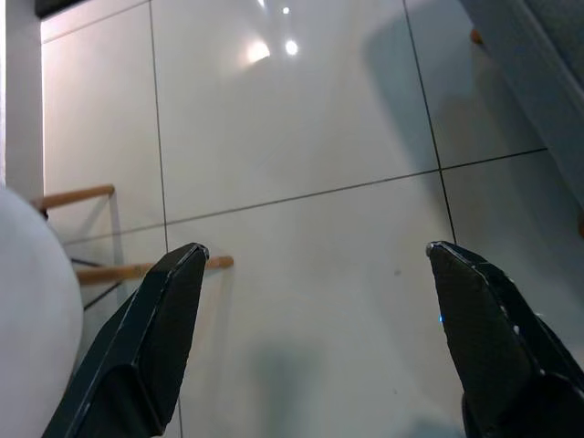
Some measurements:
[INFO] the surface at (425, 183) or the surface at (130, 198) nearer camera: The surface at (425, 183).
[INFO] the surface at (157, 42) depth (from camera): 93.5 centimetres.
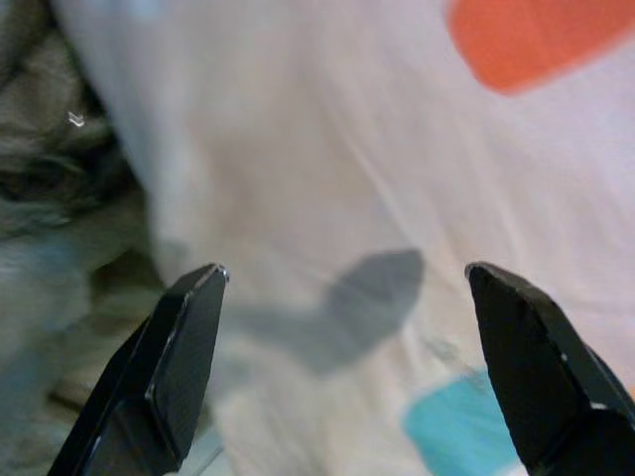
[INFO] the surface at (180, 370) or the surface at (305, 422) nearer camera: The surface at (180, 370).
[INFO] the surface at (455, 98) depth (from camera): 11.1 centimetres.
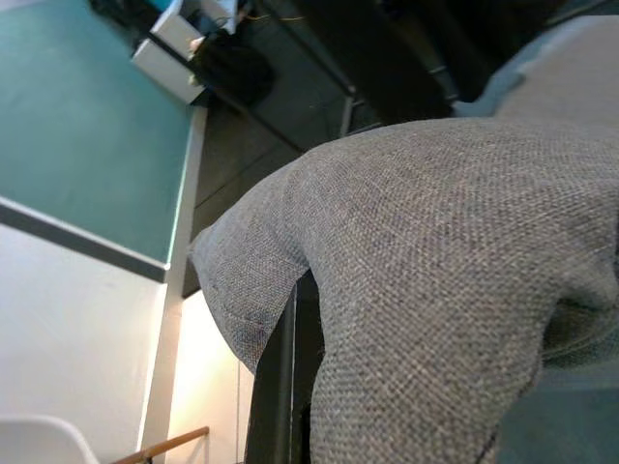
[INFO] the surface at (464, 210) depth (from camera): 6.7 centimetres.
